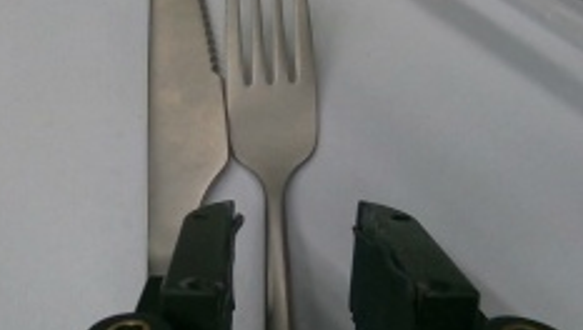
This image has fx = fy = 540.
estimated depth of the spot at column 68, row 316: 12.3cm.
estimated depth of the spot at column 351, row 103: 14.4cm.
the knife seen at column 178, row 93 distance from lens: 14.6cm.
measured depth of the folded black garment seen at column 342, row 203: Not in this picture.
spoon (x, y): No spoon in view.
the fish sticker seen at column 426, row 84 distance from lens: Fish sticker not visible.
